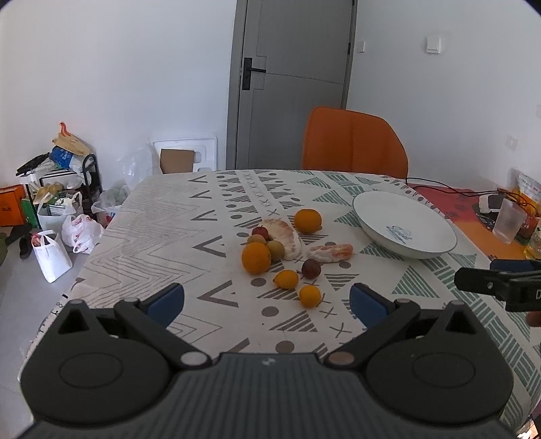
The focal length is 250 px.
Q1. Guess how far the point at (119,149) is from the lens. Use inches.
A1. 59.7 in from the camera.

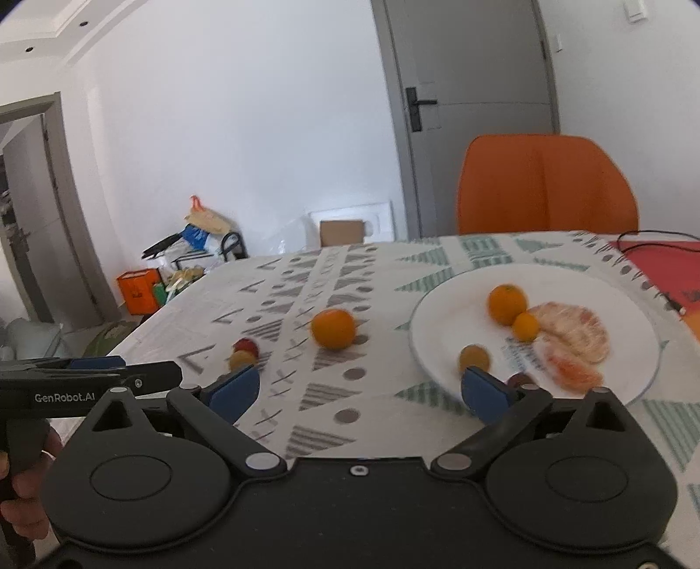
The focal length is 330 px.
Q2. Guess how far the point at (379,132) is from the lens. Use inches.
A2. 59.9 in from the camera.

